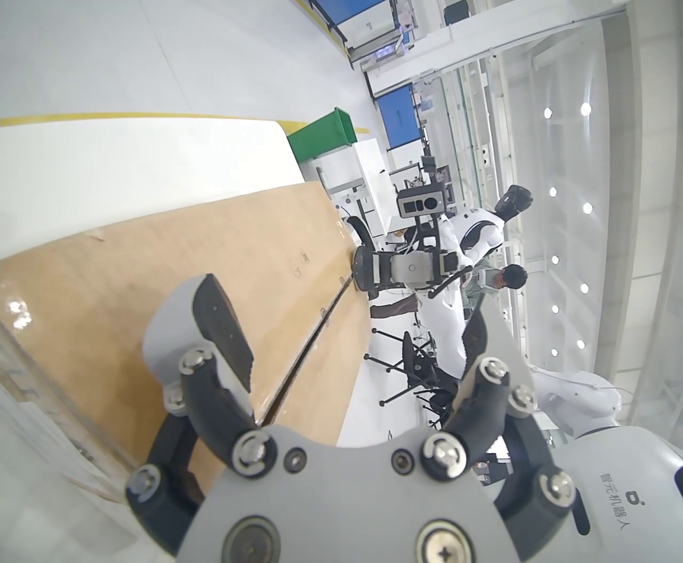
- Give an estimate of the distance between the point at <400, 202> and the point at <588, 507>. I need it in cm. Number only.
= 54.1
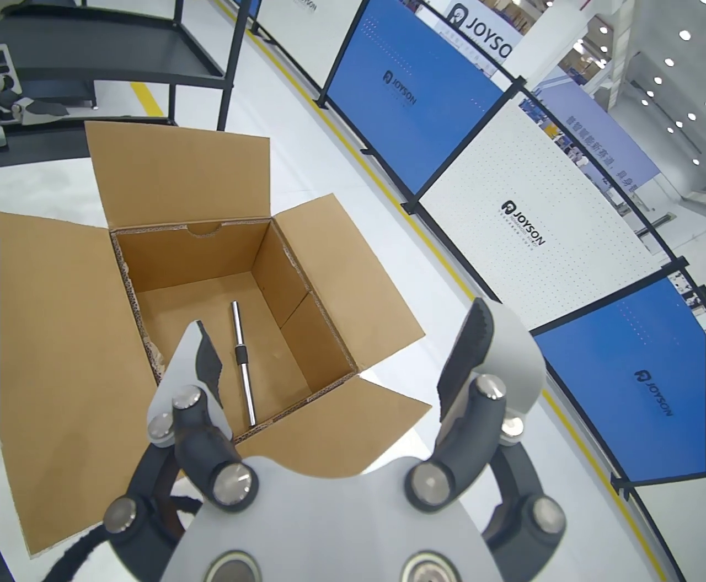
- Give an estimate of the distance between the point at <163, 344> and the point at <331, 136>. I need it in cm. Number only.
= 236.3
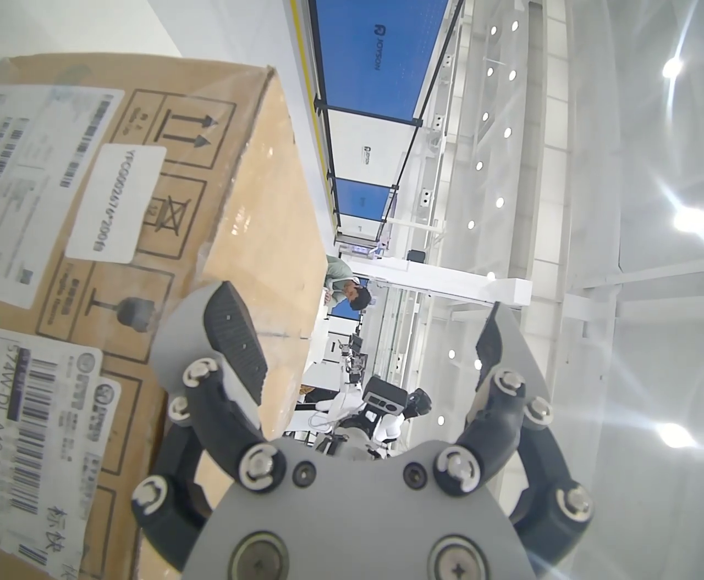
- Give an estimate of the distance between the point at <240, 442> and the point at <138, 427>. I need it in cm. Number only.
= 4.7
